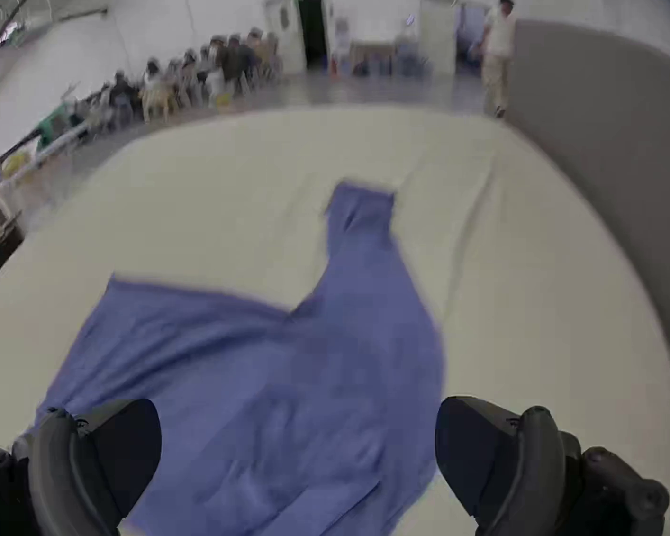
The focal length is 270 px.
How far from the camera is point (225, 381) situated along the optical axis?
27.6cm

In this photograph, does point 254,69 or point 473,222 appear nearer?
point 473,222

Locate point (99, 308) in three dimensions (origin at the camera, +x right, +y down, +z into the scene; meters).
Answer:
(-0.418, 0.070, 0.352)

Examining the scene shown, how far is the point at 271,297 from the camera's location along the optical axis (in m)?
0.366

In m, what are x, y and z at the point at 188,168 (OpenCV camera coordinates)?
(-0.446, -0.319, 0.718)

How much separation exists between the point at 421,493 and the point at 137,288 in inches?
20.01

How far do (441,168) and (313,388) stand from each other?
23.38 inches

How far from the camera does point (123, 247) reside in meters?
0.468

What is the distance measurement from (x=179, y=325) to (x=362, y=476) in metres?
0.301

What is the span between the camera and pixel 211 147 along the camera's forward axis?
0.824 m

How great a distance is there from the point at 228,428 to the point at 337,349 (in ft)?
0.499

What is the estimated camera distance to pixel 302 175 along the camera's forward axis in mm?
605

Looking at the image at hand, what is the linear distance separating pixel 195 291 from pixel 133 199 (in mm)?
504

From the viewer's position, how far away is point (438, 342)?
314 millimetres

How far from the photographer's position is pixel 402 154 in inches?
26.49

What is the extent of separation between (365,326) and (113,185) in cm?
101.6

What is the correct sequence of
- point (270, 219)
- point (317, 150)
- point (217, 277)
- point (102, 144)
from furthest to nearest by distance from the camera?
point (102, 144), point (317, 150), point (270, 219), point (217, 277)

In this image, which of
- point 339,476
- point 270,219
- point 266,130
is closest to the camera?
point 339,476

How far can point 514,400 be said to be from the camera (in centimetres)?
25.6

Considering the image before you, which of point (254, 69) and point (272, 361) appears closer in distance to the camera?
point (272, 361)

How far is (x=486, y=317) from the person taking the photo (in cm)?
33.6

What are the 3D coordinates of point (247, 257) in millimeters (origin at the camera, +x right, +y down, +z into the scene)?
(-143, -19, 425)
